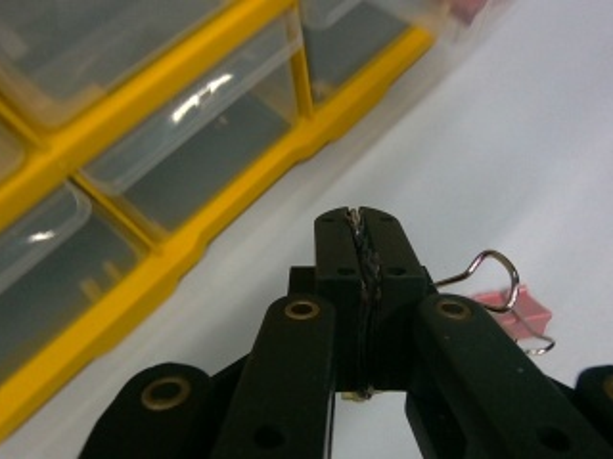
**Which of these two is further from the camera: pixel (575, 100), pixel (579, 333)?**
Pixel (575, 100)

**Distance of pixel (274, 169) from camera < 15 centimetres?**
No

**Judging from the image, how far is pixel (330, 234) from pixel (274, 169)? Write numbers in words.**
Sixteen centimetres

